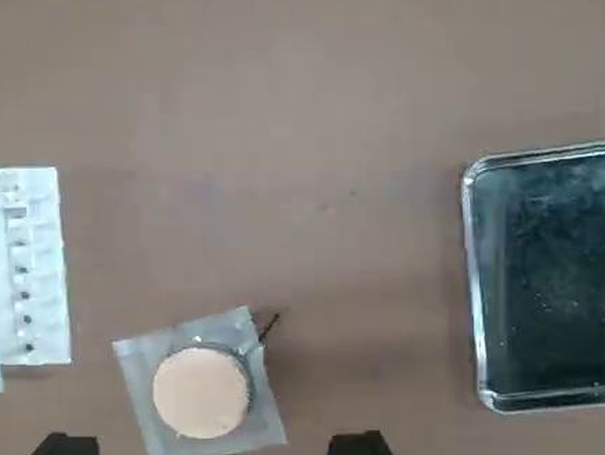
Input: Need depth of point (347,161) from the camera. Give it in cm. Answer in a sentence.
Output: The distance between the camera and point (347,161) comes out to 56.6cm.
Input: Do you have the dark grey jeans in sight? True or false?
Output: False
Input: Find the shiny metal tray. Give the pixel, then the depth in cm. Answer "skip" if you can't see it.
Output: (578,277), 56.8cm
